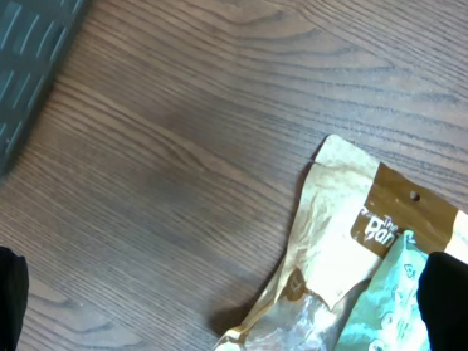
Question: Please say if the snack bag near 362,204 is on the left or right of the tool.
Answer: right

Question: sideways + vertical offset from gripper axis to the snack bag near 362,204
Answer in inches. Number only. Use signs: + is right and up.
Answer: 4.4, -4.5

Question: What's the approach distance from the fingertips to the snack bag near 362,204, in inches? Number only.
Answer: 7.1

